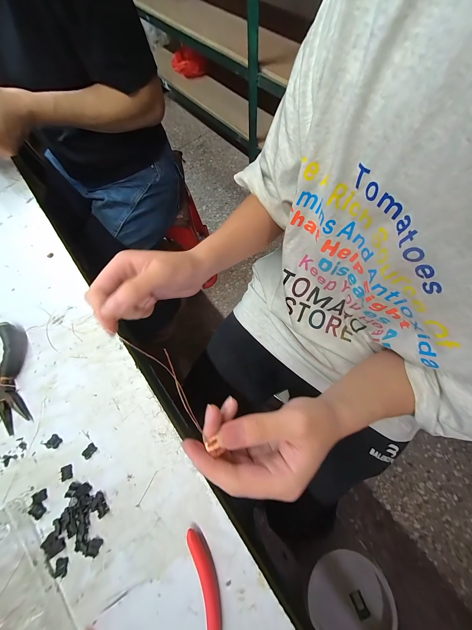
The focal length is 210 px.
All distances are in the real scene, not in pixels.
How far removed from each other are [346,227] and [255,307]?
22.3 cm

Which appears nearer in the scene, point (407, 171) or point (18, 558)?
point (407, 171)

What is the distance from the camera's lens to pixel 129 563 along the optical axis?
0.191m

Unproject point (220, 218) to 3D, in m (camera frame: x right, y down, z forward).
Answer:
(-0.094, -0.591, 1.290)

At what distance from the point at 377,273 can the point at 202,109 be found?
1.557m

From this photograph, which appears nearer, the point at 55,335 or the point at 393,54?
the point at 393,54

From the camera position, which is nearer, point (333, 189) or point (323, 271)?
point (333, 189)

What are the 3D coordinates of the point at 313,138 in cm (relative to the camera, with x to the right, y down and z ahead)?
(7.7, -17.7, 21.2)

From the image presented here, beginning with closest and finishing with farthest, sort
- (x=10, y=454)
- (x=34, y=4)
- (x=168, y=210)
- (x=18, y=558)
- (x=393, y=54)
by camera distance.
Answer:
(x=393, y=54)
(x=18, y=558)
(x=10, y=454)
(x=34, y=4)
(x=168, y=210)

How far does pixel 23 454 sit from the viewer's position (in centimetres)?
22.7

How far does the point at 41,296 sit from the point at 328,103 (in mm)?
404

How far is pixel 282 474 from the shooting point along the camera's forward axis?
153mm

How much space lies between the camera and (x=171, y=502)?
20.1 cm

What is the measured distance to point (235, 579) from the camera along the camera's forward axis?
0.182 metres

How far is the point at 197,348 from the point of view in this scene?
0.991 meters

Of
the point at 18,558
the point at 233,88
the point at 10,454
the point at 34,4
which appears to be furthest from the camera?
the point at 233,88

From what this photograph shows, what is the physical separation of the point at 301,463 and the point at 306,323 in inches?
9.57

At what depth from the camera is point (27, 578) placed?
0.189m

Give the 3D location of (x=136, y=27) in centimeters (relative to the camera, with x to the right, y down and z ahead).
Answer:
(-15.8, -45.5, 33.4)

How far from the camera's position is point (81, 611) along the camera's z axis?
0.598ft

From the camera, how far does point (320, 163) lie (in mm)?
227

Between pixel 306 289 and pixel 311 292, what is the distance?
0.011 meters

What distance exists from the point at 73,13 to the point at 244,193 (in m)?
1.169
